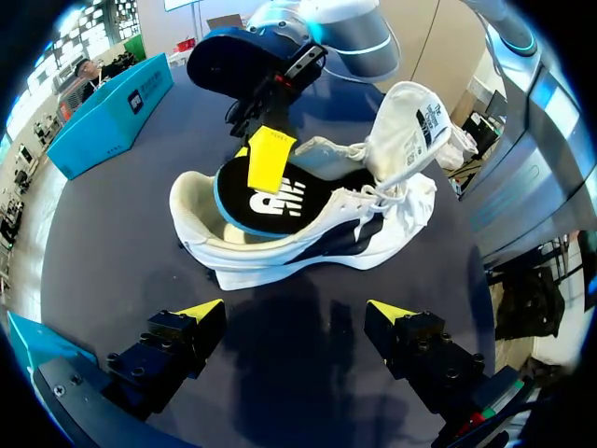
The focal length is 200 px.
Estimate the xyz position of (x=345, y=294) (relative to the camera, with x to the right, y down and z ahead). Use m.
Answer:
(0.053, 0.071, 0.200)

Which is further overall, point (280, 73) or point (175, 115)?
point (175, 115)

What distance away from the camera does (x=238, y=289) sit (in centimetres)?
19.6

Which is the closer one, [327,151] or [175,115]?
[327,151]

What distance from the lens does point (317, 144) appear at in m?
0.139

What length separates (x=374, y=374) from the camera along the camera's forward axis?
0.160 m

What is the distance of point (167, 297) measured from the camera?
0.601 ft

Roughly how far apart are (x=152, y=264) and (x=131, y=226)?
8.1 centimetres

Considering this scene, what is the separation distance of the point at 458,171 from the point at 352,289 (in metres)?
2.071

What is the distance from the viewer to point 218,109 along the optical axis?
341 millimetres

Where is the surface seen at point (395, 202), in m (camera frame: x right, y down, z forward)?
(0.077, -0.021, 0.139)

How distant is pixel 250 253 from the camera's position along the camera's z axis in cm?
13.1

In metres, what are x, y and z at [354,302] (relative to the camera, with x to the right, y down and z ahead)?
(0.062, 0.080, 0.197)

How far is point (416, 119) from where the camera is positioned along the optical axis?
106 mm

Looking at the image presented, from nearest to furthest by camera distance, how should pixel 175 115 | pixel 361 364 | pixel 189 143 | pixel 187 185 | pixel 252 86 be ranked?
pixel 187 185 < pixel 252 86 < pixel 361 364 < pixel 189 143 < pixel 175 115

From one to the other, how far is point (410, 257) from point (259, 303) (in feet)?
0.632

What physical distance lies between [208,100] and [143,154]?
0.201 metres

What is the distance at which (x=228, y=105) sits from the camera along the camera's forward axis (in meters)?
0.349

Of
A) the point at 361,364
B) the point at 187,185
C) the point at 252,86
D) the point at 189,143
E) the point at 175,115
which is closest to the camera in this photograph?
the point at 187,185

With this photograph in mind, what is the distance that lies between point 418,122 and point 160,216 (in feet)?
1.004

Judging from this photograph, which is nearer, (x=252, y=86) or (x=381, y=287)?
(x=252, y=86)

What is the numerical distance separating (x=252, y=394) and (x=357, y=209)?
8.06 inches

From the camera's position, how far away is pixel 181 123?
32.0cm
